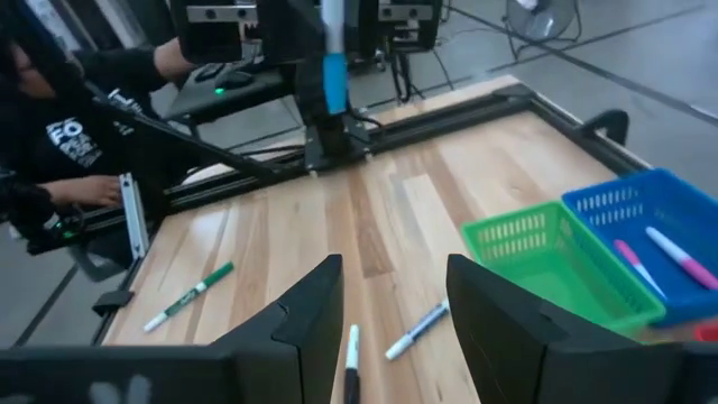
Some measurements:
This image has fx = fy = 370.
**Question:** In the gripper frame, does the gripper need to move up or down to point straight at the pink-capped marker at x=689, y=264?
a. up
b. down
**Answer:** b

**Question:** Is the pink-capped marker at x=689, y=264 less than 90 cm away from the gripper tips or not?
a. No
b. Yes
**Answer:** b

